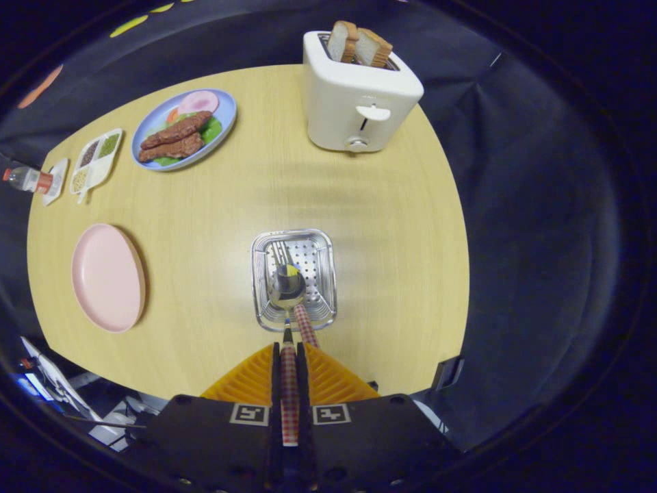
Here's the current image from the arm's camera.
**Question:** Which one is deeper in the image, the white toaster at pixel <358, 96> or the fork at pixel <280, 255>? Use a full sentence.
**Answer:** Between the fork at pixel <280, 255> and the white toaster at pixel <358, 96>, the more distant from the lens is the fork.

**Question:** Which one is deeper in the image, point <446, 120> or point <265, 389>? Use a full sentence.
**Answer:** Between point <265, 389> and point <446, 120>, the more distant from the lens is point <446, 120>.

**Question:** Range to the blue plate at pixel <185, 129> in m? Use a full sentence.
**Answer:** The distance from the camera to the blue plate at pixel <185, 129> is 0.245 m.

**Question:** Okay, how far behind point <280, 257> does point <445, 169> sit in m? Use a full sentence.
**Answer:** Measured from the camera, point <445, 169> sits behind point <280, 257> by 0.063 m.

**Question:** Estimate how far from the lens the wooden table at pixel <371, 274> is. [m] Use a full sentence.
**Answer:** As far as I can tell, the wooden table at pixel <371, 274> is 0.307 m from the camera.

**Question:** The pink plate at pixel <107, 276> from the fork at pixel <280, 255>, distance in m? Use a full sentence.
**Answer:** The pink plate at pixel <107, 276> and the fork at pixel <280, 255> are 0.330 m apart.

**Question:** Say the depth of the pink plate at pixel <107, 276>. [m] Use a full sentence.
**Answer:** The pink plate at pixel <107, 276> appears at a camera distance of 0.237 m.

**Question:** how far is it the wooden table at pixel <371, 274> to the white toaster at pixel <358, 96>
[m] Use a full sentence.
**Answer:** A straight line from the wooden table at pixel <371, 274> to the white toaster at pixel <358, 96> would be 0.261 m long.

